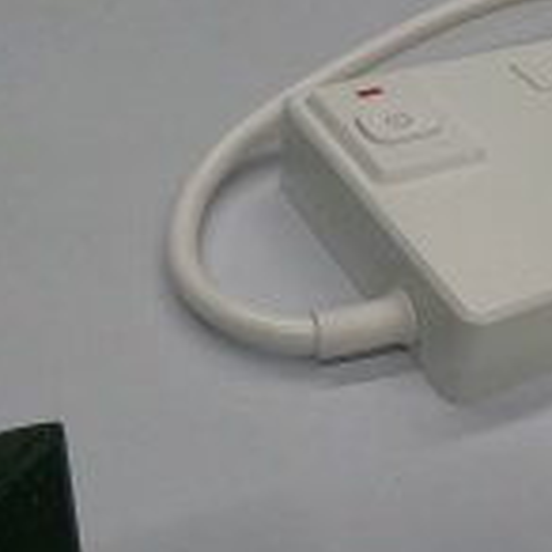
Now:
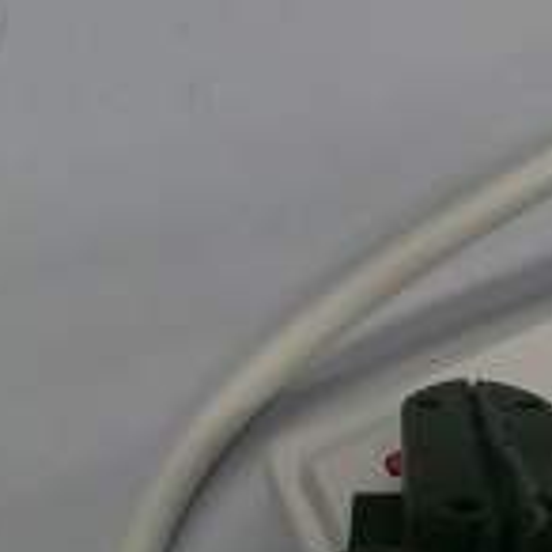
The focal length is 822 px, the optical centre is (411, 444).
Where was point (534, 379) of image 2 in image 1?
[438, 78]
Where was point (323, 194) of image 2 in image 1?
[306, 77]
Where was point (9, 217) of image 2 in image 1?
[112, 78]
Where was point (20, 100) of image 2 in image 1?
[121, 37]
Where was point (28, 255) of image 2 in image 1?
[123, 92]
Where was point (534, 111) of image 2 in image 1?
[431, 54]
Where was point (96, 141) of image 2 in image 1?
[167, 53]
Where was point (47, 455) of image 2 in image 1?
[132, 168]
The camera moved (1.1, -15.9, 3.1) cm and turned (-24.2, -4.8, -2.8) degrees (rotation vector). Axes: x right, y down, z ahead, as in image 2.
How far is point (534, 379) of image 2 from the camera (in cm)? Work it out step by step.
In image 1: (438, 78)
Lens distortion: small
Without the rotation = (438, 78) rotated by (24.2, 4.8, 2.8) degrees = (567, -477)
Disparity in y = -477 − 379 = -856 px
Pixels from centre = -477 − 444 = -921 px
Depth = (focal length × move down − pixels from centre × move ahead) ÷ disparity = (822 × (-15.9) − (-921) × 3.1) ÷ (-856) = (-13069.8 − (-2855.1)) ÷ (-856) = -10214.7 ÷ (-856) = 11.9 cm
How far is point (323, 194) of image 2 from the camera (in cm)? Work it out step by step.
In image 1: (306, 77)
Lens distortion: small
Without the rotation = (306, 77) rotated by (24.2, 4.8, 2.8) degrees = (386, -477)
Disparity in y = -477 − 194 = -671 px
Pixels from centre = -477 − 444 = -921 px
Depth = (focal length × move down − pixels from centre × move ahead) ÷ disparity = (822 × (-15.9) − (-921) × 3.1) ÷ (-671) = (-13069.8 − (-2855.1)) ÷ (-671) = -10214.7 ÷ (-671) = 15.2 cm
